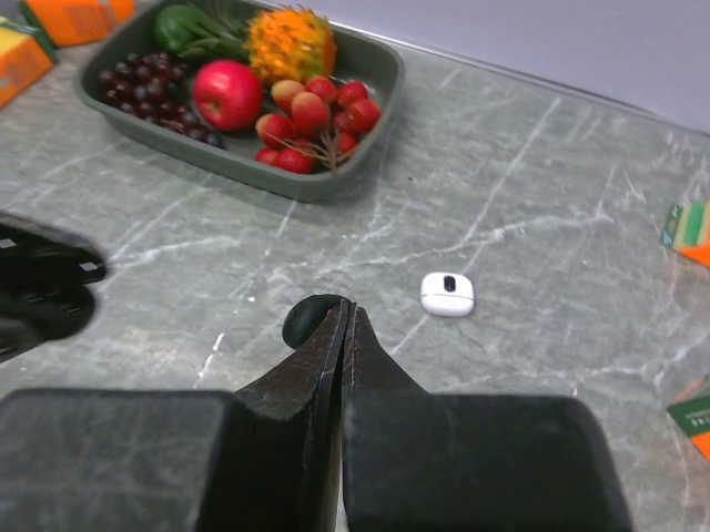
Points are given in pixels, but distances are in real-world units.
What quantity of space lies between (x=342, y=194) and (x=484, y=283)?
0.19m

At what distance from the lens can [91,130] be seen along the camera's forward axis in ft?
1.75

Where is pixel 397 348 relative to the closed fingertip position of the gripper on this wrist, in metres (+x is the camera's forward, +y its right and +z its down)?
(0.278, 0.039, 0.065)

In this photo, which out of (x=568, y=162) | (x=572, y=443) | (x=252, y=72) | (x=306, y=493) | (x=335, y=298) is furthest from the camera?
(x=568, y=162)

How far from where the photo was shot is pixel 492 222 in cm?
51.1

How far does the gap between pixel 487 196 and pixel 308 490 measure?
1.657ft

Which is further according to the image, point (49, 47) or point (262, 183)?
point (49, 47)

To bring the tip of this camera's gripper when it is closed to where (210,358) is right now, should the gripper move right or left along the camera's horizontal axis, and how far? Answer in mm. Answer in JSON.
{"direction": "left", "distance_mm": 138}

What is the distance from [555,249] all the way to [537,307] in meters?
0.08

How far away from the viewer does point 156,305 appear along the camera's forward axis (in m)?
0.43

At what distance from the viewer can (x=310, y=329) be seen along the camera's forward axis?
0.14 m

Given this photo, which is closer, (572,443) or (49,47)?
(572,443)

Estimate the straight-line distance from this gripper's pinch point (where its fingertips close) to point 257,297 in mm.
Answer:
310

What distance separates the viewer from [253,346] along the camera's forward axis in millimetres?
417

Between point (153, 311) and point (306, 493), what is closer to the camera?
point (306, 493)

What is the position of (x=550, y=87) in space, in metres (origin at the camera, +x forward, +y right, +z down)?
(0.648, 0.281, -0.265)

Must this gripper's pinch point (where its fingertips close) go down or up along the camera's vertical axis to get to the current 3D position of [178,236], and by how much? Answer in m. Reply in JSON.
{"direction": "up", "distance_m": 0.048}

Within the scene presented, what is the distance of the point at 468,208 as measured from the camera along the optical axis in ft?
1.70

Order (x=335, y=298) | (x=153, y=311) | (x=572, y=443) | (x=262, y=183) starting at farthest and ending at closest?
(x=262, y=183), (x=153, y=311), (x=335, y=298), (x=572, y=443)

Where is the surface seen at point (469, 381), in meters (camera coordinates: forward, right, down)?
(0.416, 0.102, 0.113)

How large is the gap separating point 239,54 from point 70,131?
0.744ft

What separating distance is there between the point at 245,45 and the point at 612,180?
0.49 metres

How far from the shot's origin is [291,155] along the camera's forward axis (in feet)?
1.52

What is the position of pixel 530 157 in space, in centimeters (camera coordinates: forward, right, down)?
(56.6, 21.8, -13.8)

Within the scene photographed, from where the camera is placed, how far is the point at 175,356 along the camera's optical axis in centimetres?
40.7

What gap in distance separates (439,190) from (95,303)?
411mm

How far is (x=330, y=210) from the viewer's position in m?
0.50
